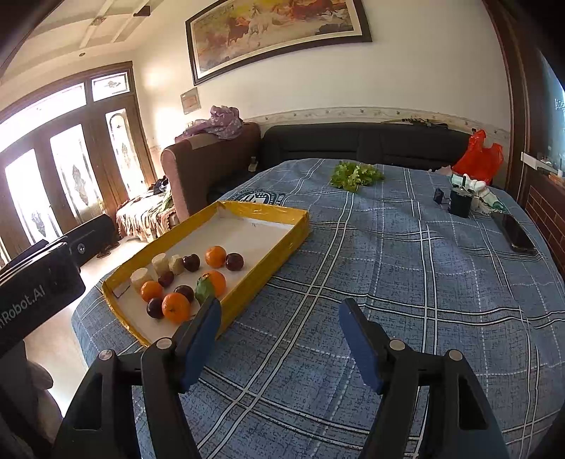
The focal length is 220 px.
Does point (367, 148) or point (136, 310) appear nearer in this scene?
point (136, 310)

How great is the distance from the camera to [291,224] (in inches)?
15.78

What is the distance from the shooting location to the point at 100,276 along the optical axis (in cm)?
171.8

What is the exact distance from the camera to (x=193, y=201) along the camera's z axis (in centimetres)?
144.3

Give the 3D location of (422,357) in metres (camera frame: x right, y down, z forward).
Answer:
(0.057, 0.045, 0.064)

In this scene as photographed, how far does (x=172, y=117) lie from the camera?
2259 millimetres

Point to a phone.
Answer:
(517, 233)

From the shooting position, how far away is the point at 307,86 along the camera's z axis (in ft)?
4.820

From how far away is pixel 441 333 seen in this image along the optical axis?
17.7 centimetres

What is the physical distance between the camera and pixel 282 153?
5.452 feet

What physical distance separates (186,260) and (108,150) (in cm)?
315.4

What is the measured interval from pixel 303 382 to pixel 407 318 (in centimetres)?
13.7

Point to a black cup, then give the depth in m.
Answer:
(461, 203), 0.335 m

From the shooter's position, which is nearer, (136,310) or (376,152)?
(136,310)

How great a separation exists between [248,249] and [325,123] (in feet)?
5.389

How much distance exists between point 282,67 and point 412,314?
2.039 meters

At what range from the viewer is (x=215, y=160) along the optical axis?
1.479 metres

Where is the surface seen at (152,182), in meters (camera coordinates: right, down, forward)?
(-2.021, -0.975, 2.934)

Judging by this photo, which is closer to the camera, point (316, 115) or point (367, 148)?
point (367, 148)
